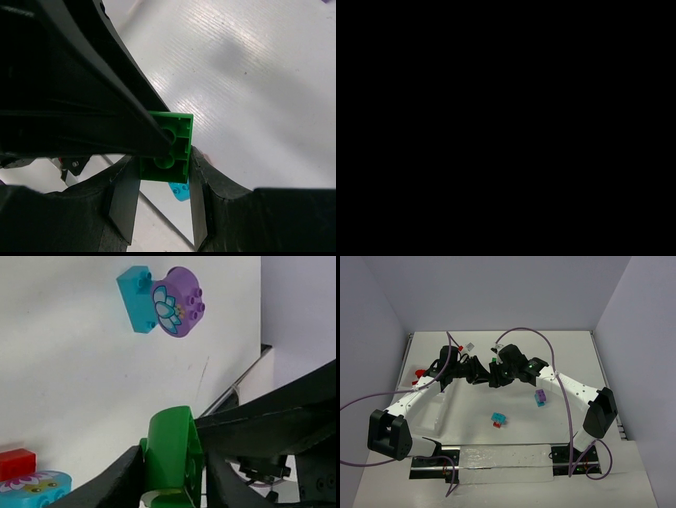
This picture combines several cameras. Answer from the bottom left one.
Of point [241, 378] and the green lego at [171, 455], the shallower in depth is the green lego at [171, 455].
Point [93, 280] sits 0.37 meters from the camera.
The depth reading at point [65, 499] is 0.09 meters.
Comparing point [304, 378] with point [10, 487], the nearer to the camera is point [304, 378].
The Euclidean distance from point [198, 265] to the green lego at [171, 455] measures 0.43 meters.
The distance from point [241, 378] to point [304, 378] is 0.56 meters.
